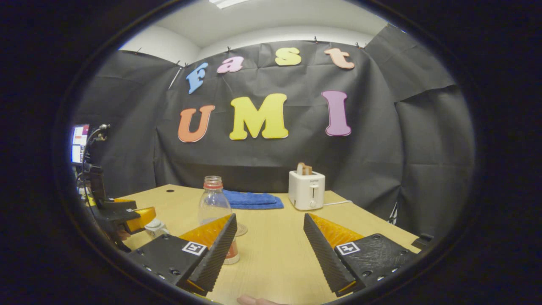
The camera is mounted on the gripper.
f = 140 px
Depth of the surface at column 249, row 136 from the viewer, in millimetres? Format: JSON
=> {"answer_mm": 811}
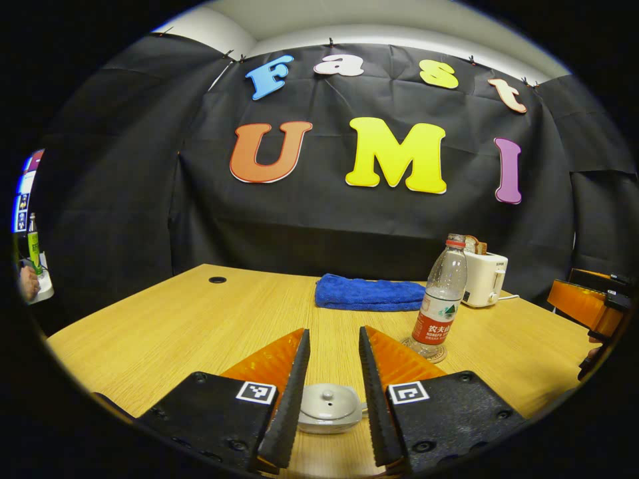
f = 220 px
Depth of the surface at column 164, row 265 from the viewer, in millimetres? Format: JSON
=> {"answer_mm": 702}
